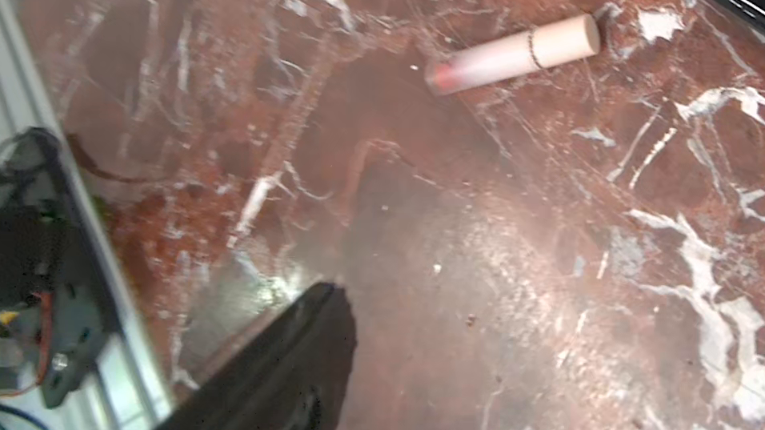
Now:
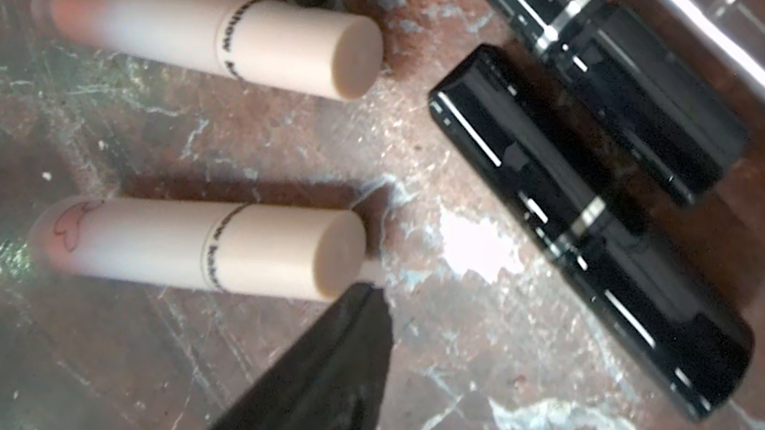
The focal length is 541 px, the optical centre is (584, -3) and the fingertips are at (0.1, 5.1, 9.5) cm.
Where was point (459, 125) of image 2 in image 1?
out of view
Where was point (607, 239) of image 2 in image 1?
out of view
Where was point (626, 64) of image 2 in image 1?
out of view
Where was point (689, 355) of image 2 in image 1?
[763, 4]
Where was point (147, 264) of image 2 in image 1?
[493, 61]
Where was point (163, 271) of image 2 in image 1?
[504, 64]
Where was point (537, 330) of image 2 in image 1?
[697, 55]
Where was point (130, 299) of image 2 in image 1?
[462, 121]
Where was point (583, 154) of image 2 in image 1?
out of view
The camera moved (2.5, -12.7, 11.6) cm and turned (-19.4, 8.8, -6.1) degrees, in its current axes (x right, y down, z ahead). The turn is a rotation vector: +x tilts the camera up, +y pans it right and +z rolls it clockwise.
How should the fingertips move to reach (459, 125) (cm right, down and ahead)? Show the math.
Same point in image 1: out of view, so can't triangulate
Estimated depth ≈ 10.8 cm
Right of the camera ≈ -2.5 cm
Down from the camera ≈ 2.4 cm
From the fingertips = (right, down, depth) - fingertips = (-2.5, 2.4, 10.8) - (0.1, 5.1, 9.5) = (-2.6, -2.7, 1.3) cm
Between the fingers? no
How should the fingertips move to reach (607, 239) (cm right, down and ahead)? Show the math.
Same point in image 1: out of view, so can't triangulate
Estimated depth ≈ 10.1 cm
Right of the camera ≈ 0.4 cm
Down from the camera ≈ 4.2 cm
From the fingertips = (right, down, depth) - fingertips = (0.4, 4.2, 10.1) - (0.1, 5.1, 9.5) = (0.3, -0.9, 0.6) cm
Between the fingers? maybe
